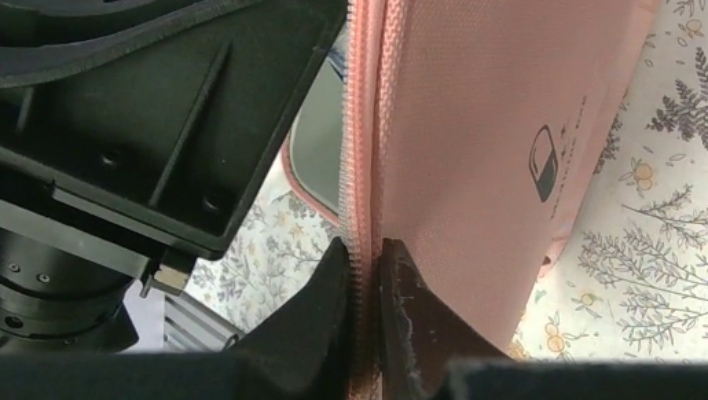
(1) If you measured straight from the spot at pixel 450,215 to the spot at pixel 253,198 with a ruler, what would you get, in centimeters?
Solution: 5.6 cm
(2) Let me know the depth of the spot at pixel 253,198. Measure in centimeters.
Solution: 17.1 cm
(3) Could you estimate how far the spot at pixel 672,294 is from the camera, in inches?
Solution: 14.0 in
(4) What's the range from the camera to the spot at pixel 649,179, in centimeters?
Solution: 36.2 cm
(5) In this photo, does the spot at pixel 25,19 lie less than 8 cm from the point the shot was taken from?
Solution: no
